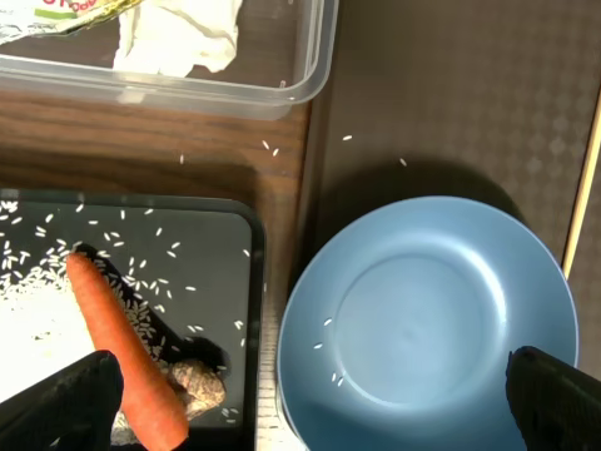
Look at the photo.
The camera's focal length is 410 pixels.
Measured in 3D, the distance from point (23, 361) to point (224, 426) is 0.144 metres.
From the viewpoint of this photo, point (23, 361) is 0.280 metres away.
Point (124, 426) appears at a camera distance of 0.289 metres.
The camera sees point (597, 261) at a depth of 0.316 metres.
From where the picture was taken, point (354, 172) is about 0.295 metres away.
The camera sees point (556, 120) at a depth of 0.307 metres.
